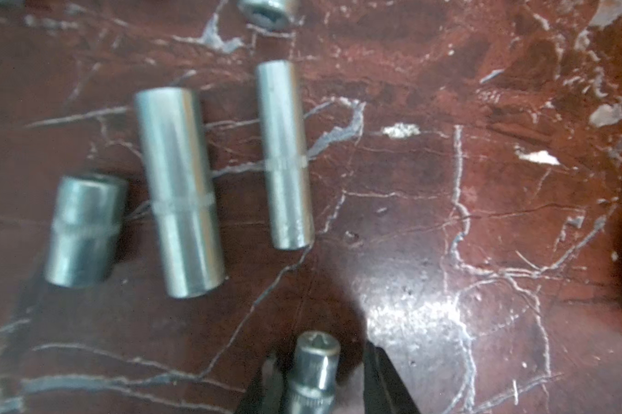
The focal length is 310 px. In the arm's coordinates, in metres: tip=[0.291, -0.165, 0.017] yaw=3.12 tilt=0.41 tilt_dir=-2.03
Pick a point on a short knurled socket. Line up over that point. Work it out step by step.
Short knurled socket: pixel (311, 388)
Spot straight below the gripper: (324, 360)
Gap right in the picture ≈ -0.005 m
Gap up in the picture ≈ -0.004 m
Picture right, in the arm's axes = (cos(yaw), sin(yaw)) = (cos(3.12), sin(3.12)) = (-1.000, 0.022)
Picture up, in the arm's axes = (-sin(yaw), cos(yaw)) = (-0.022, -1.000)
Move = gap right × picture right + gap up × picture up = -0.005 × (-1.000, 0.022) + (-0.004) × (-0.022, -1.000) = (0.005, 0.004) m
Target = tip + move = (0.291, -0.165) + (0.005, 0.004) = (0.296, -0.161) m
Length of the move = √(0.005² + 0.004²) = 0.006 m
Lined up before the move (within 0.02 m)? 0.006 < 0.02, so yes
